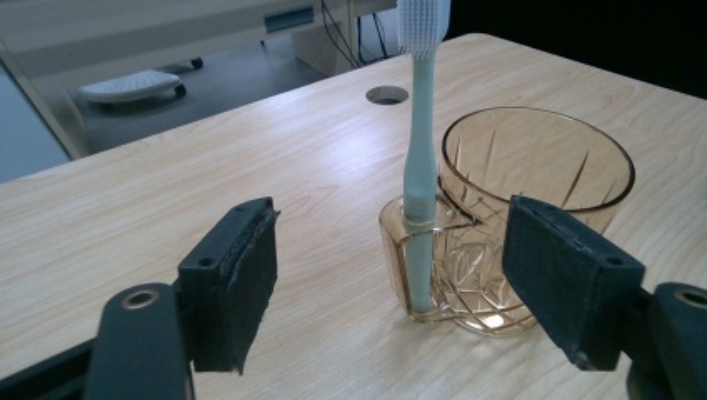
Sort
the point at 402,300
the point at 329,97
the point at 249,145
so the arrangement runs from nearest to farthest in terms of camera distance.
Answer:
1. the point at 402,300
2. the point at 249,145
3. the point at 329,97

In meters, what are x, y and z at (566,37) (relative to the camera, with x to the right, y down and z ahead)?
(0.702, -0.531, 1.173)

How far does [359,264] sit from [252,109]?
0.836 feet

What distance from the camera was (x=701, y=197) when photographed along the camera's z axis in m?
0.271

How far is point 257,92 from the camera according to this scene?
180.9cm

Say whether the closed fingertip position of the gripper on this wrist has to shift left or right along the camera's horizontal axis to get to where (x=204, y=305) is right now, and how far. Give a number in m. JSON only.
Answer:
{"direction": "left", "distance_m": 0.038}

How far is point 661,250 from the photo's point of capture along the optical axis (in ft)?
0.775

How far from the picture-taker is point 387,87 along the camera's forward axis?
1.434ft

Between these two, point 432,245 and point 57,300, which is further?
point 57,300

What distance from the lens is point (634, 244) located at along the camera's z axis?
0.241 m

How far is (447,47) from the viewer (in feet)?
1.728

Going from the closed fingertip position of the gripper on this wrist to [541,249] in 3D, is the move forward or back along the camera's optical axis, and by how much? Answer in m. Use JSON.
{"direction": "back", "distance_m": 0.029}

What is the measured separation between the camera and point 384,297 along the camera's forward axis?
0.220 m

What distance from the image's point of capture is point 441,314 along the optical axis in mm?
193

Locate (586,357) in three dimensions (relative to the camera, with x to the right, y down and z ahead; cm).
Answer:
(4.7, 3.2, 7.2)

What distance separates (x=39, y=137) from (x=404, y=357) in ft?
4.744

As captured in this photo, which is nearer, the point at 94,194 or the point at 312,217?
the point at 312,217

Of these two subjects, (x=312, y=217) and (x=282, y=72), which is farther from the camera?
(x=282, y=72)

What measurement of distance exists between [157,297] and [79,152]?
1525mm

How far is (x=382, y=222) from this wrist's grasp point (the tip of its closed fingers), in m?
0.045

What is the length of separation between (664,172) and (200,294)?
36.8 cm

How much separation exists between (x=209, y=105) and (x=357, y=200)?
1.649 meters

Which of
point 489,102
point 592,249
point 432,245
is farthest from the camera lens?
point 489,102

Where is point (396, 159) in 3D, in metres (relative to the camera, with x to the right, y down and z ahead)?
(0.040, -0.036, 0.327)

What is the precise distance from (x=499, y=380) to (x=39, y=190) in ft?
1.275

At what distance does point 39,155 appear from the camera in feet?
3.884

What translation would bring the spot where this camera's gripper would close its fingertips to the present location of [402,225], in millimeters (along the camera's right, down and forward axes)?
(10, 4, 39)
